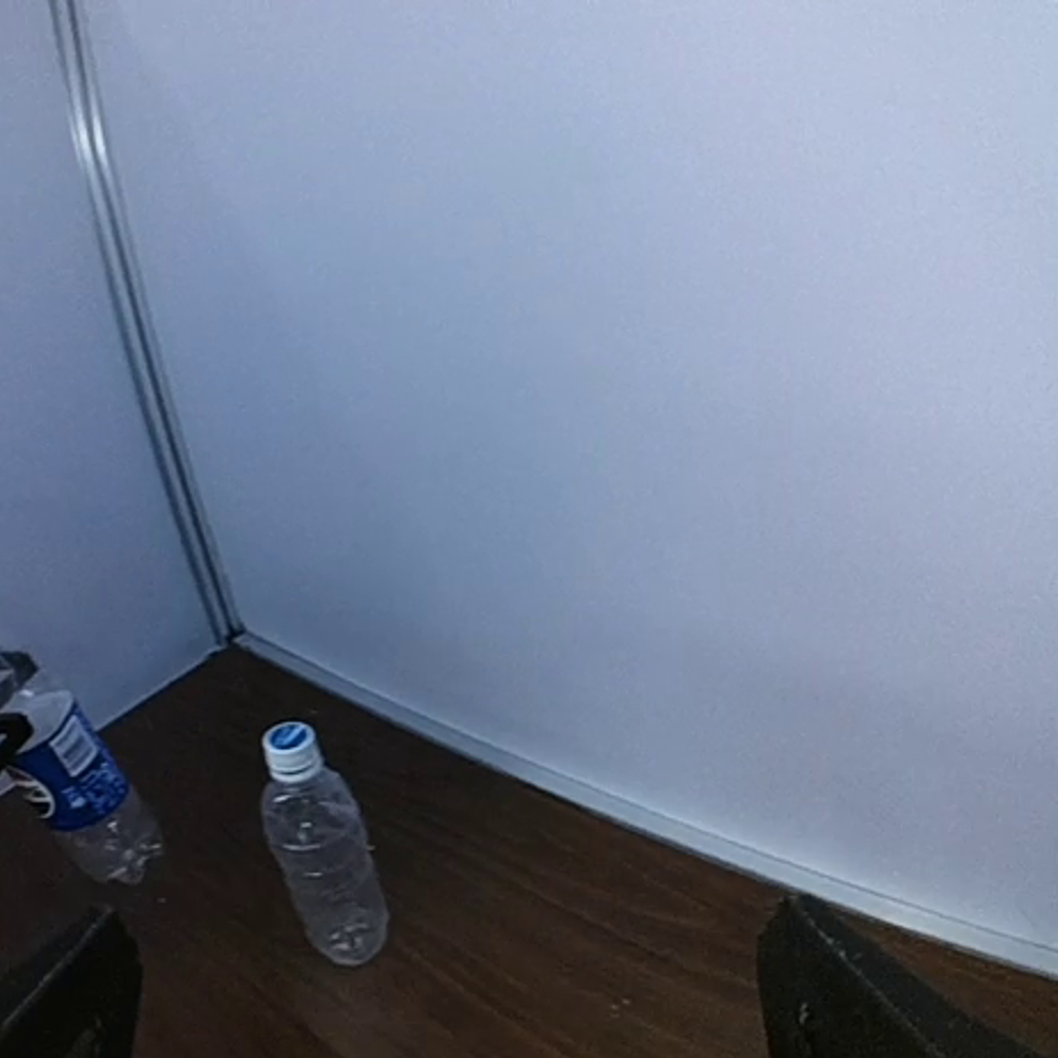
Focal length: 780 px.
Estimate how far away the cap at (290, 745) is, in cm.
47.6
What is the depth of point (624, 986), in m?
0.471
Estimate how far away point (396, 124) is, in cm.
48.8
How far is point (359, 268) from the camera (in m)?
0.572
